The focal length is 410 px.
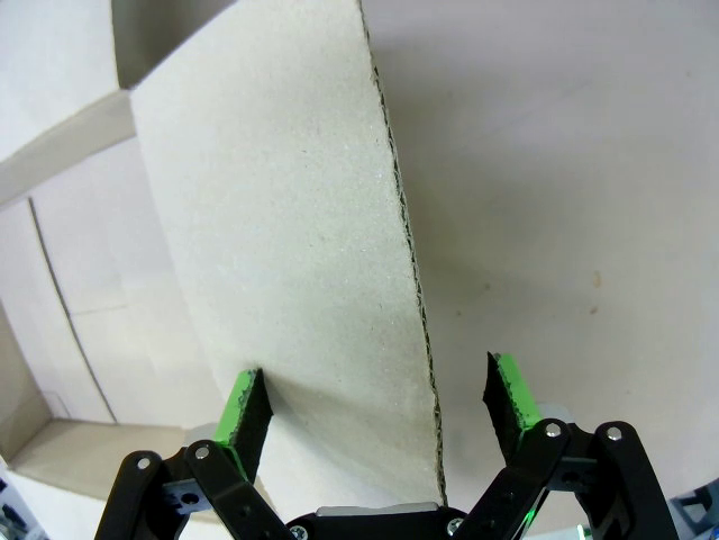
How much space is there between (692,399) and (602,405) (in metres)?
0.100

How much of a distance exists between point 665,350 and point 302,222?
0.296 meters

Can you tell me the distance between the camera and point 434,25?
0.670ft

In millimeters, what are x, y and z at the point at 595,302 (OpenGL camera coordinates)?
(161, -15, -248)

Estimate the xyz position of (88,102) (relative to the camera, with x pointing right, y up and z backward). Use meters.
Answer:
(-0.118, 0.077, -0.139)

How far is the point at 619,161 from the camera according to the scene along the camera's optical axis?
0.703ft

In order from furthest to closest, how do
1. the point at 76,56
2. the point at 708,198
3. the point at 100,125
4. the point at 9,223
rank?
the point at 9,223
the point at 708,198
the point at 100,125
the point at 76,56

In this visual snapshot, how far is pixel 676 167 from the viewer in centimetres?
20.7

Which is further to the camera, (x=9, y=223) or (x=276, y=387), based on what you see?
(x=9, y=223)

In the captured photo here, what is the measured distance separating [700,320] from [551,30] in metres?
0.238

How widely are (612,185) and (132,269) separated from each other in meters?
0.343

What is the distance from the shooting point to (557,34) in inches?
7.64

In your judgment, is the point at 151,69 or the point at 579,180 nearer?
the point at 151,69

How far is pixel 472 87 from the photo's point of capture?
21.4 centimetres

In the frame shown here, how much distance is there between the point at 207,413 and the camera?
319 millimetres

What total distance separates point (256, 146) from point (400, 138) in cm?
13.7

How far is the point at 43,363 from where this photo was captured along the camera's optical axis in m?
0.343

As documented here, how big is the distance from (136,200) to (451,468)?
32.3cm

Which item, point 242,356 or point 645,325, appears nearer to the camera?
point 242,356

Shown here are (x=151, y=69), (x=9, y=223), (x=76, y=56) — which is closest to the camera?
(x=76, y=56)

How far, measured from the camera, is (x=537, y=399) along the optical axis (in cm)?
27.9

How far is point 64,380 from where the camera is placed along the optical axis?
0.344m

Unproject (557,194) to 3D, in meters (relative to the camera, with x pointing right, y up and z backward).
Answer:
(0.121, 0.053, -0.228)
